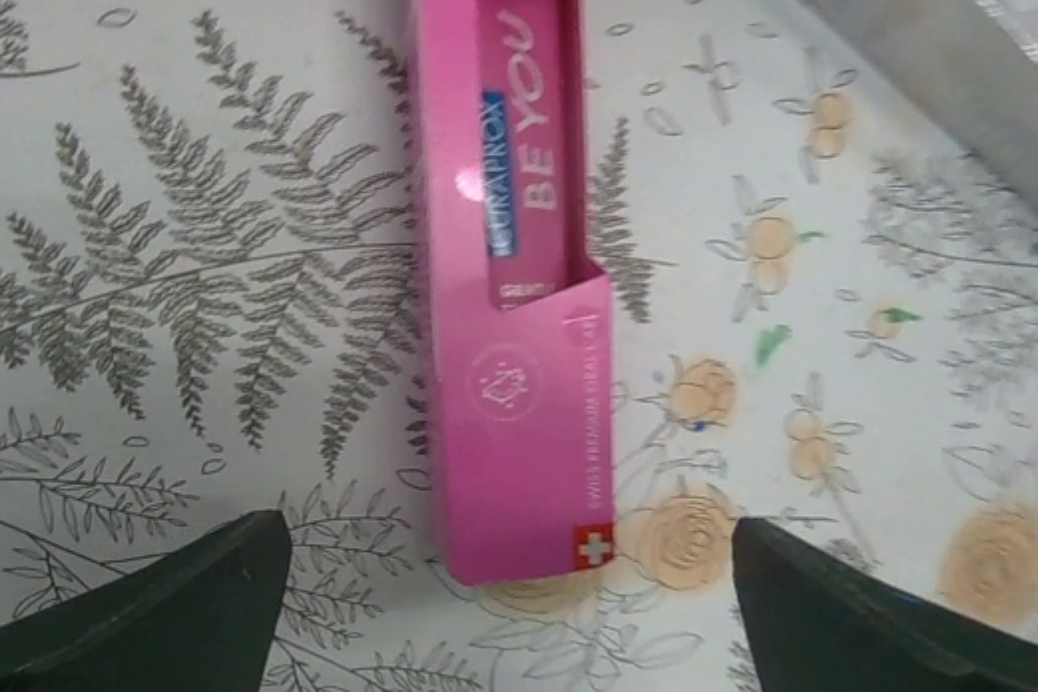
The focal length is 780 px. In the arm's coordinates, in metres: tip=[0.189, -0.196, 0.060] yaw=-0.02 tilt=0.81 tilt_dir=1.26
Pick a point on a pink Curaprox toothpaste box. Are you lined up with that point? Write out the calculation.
Pink Curaprox toothpaste box: at (519, 363)
Where the gripper would land if lowered vertically: (492, 525)
Gap right in the picture ≈ 0.004 m
Gap up in the picture ≈ 0.033 m
Picture right, in the arm's axes = (cos(yaw), sin(yaw)) = (cos(-0.02), sin(-0.02)) = (1.000, -0.020)
Picture up, in the arm's axes = (-sin(yaw), cos(yaw)) = (0.020, 1.000)
Move = gap right × picture right + gap up × picture up = 0.004 × (1.000, -0.020) + 0.033 × (0.020, 1.000) = (0.005, 0.033) m
New position = tip + move = (0.189, -0.196) + (0.005, 0.033) = (0.194, -0.163) m
Distance to move = √(0.005² + 0.033²) = 0.033 m
Lined up (within 0.02 m)? 0.033 ≥ 0.02, so no
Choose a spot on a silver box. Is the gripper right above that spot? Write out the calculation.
Silver box: at (917, 14)
Where the gripper would land if lowered vertically: (492, 525)
Gap right in the picture ≈ 0.102 m
Gap up in the picture ≈ 0.114 m
Picture right, in the arm's axes = (cos(yaw), sin(yaw)) = (cos(-0.02), sin(-0.02)) = (1.000, -0.020)
Picture up, in the arm's axes = (-sin(yaw), cos(yaw)) = (0.020, 1.000)
Move = gap right × picture right + gap up × picture up = 0.102 × (1.000, -0.020) + 0.114 × (0.020, 1.000) = (0.104, 0.112) m
New position = tip + move = (0.189, -0.196) + (0.104, 0.112) = (0.293, -0.084) m
Distance to move = √(0.104² + 0.112²) = 0.153 m
Lined up (within 0.02 m)? 0.153 ≥ 0.02, so no
